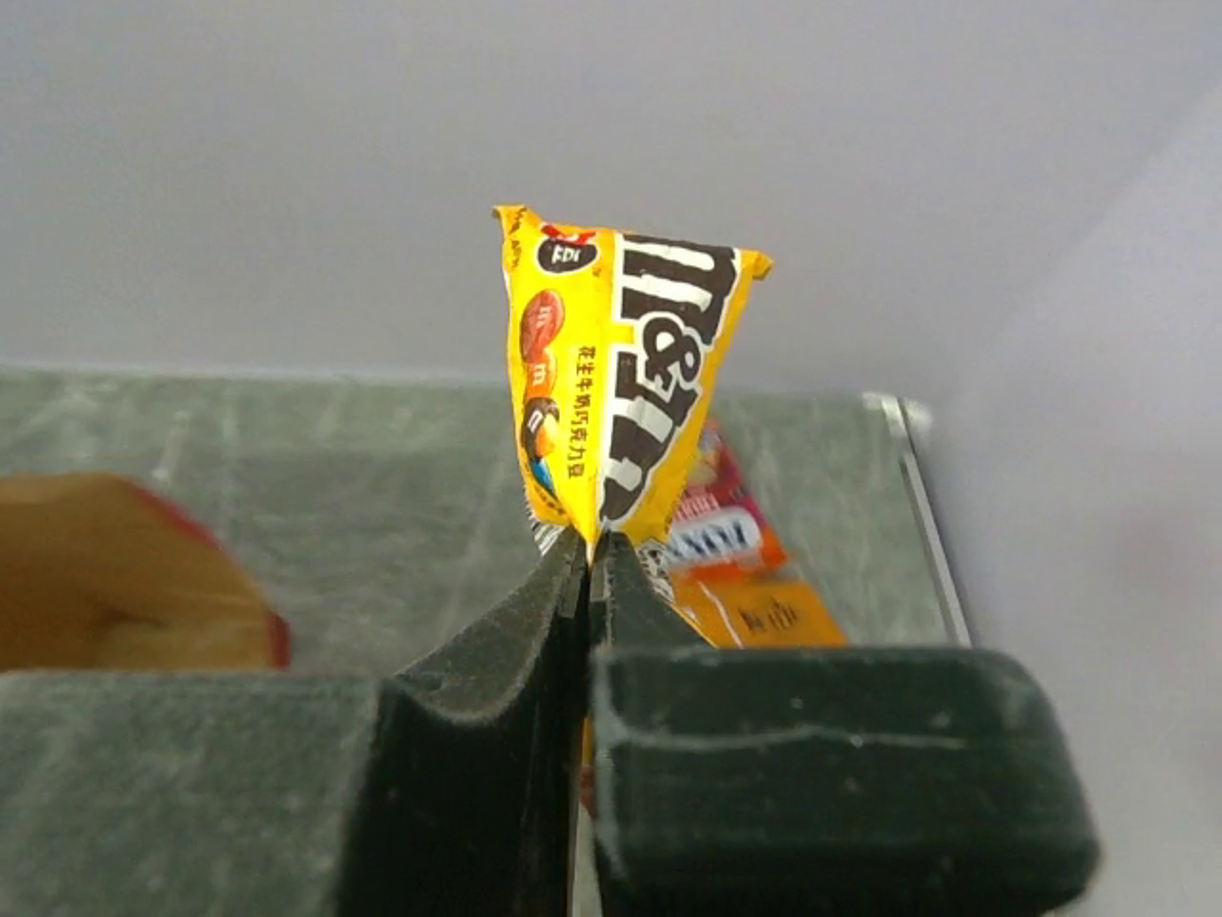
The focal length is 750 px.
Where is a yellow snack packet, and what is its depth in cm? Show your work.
Position in the image: (621, 316)
Edge pixels: (541, 549), (633, 234)
Apparent span = √((633 - 541)² + (549 - 234)²) = 328 px
True span ≈ 6.4 cm
Distance = focal length · true span / apparent span = 750 · 6.4 / 328 = 14.6 cm
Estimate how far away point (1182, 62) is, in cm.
42.1
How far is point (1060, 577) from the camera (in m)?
0.533
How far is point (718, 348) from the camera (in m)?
0.149
